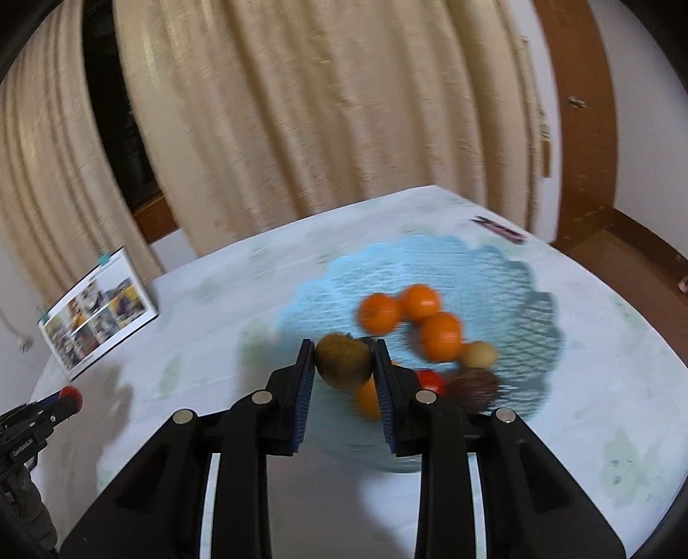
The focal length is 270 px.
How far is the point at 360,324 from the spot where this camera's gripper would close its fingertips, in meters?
0.101

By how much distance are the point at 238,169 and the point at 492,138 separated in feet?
2.474

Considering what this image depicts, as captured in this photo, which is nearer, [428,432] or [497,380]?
[428,432]

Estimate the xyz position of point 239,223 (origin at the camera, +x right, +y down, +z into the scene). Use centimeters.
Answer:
(-27.6, -15.9, 67.1)

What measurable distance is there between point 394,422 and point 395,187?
78.5cm

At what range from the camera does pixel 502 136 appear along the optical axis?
2.047 ft

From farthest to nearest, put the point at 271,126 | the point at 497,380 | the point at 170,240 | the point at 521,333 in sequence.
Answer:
the point at 170,240 → the point at 271,126 → the point at 521,333 → the point at 497,380

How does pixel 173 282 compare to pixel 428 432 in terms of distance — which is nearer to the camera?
pixel 428 432

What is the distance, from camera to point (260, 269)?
1.340 feet

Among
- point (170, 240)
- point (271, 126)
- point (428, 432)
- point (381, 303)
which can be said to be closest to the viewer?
point (428, 432)

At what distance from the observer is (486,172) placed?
72.9cm

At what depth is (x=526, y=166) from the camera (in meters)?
0.672

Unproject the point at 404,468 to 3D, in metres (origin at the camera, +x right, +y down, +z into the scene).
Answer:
(0.042, 0.122, 0.138)

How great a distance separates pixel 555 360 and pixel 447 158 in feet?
2.407

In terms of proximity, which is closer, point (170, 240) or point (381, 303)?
point (381, 303)

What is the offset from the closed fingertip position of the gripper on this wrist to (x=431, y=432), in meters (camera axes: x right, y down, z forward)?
(0.024, 0.005, -0.068)

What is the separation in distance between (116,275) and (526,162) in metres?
1.145

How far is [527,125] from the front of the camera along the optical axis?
0.591 m

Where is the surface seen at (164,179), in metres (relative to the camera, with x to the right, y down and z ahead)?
(-0.433, -0.250, 0.505)

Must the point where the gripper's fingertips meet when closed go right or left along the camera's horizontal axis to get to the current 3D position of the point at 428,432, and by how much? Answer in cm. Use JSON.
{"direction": "right", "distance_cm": 2.4}

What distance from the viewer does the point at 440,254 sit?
24.7 cm

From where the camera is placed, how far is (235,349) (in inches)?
10.85

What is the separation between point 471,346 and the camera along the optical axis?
17.4cm

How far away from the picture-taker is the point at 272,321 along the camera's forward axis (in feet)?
0.982

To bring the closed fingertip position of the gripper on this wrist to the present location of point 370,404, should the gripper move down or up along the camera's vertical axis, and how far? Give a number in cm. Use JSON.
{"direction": "down", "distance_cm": 4.2}

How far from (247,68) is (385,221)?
1.799ft

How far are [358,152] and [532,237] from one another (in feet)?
1.493
